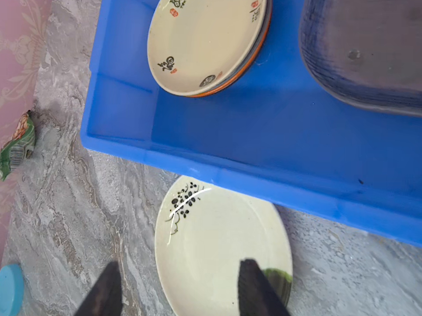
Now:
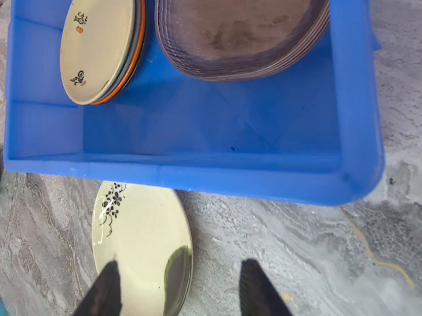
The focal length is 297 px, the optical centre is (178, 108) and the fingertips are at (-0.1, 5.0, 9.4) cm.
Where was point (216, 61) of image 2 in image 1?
[368, 88]
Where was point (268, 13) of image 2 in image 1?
out of view
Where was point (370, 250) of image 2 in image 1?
out of view
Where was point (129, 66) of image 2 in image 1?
[242, 67]
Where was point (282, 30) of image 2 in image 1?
out of view
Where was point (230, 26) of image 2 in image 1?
[392, 54]
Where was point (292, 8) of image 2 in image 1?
out of view
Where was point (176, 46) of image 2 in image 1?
[315, 60]
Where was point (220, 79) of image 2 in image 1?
[373, 108]
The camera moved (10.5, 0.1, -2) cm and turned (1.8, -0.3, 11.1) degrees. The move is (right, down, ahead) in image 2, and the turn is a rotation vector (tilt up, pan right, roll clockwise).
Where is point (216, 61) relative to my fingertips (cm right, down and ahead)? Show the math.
In image 1: (368, 88)
Lens distortion: small
Corrected for the turn = (368, 88) rotated by (-1.8, 0.3, -11.1) degrees = (363, 61)
Parallax in x = 363 - 216 = 147 px
Pixels from centre = 363 - 178 = 185 px
Depth = (focal length * move right - pixels from centre * move ahead) / parallax = (297 * 10.5 - 185 * (-2)) / 147 = (3118.5 - (-370)) / 147 = 3488.5 / 147 = 23.7 cm
Right of the camera: about 3.0 cm
Down from the camera: about -3.5 cm
From the fingertips = (right, down, depth) - fingertips = (3.0, -3.5, 23.7) - (-0.1, 5.0, 9.4) = (3.1, -8.5, 14.3) cm
Between the fingers? no
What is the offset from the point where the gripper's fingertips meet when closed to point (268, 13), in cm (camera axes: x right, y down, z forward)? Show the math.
In image 1: out of view, so can't triangulate
Depth: about 21.9 cm
Right of the camera: about 6.6 cm
Down from the camera: about -6.5 cm
From the fingertips = (right, down, depth) - fingertips = (6.6, -6.5, 21.9) - (-0.1, 5.0, 9.4) = (6.7, -11.5, 12.5) cm
Between the fingers? no
